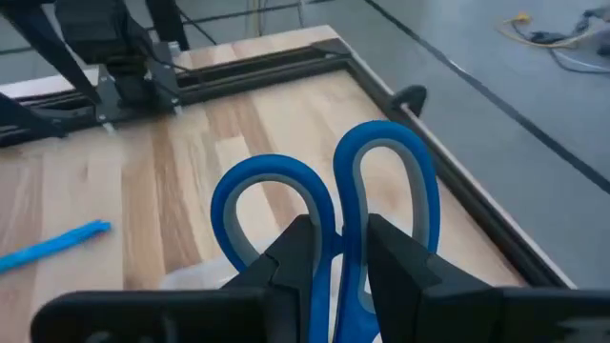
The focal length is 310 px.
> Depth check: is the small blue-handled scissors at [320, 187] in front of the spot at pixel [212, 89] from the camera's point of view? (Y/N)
Y.
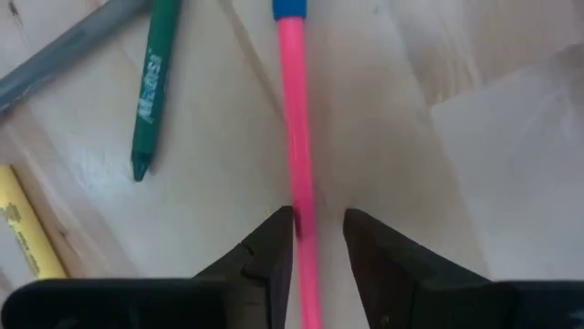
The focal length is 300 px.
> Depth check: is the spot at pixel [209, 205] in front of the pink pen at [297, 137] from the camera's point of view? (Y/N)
N.
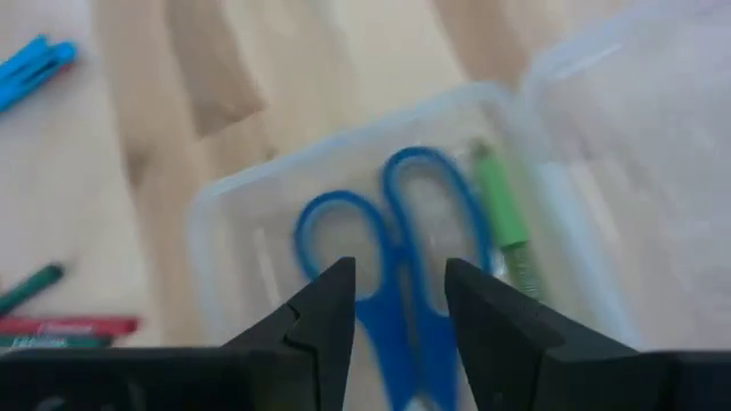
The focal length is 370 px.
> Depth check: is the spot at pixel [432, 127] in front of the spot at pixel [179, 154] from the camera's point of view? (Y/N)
Y.
